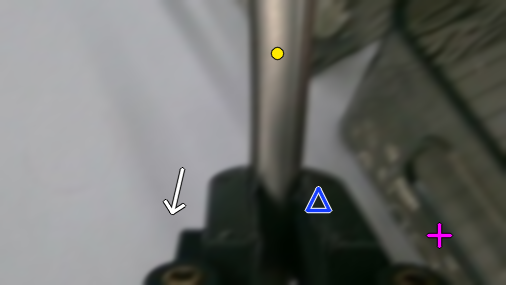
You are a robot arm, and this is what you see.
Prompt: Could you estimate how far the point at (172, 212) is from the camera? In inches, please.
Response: about 7.1 in

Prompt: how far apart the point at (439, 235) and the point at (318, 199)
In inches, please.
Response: about 3.5 in

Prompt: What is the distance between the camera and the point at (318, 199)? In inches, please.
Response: about 3.4 in

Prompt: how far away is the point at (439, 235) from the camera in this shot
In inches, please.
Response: about 6.1 in

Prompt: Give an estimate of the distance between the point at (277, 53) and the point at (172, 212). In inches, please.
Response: about 4.4 in

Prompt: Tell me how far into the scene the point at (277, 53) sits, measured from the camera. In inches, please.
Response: about 3.3 in

